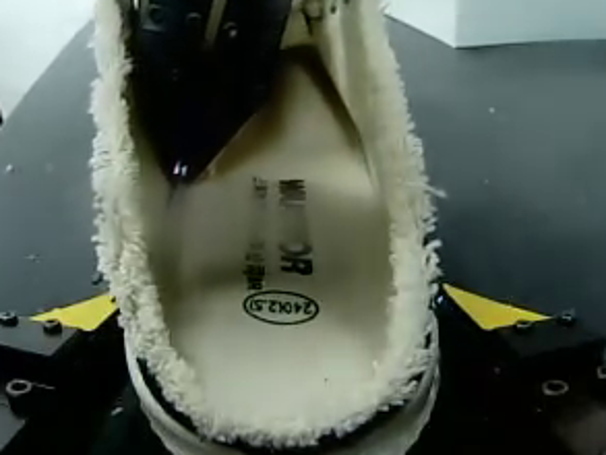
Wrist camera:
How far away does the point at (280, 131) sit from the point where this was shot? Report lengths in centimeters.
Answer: 14.4 centimeters
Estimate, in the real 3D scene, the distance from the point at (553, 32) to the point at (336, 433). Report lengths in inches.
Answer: 17.3 inches
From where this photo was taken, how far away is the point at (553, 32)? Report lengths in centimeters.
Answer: 35.8 centimeters
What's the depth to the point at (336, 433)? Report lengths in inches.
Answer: 2.9 inches
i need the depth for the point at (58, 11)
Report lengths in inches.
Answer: 47.3 inches
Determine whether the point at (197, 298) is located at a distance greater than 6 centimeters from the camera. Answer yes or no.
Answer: yes
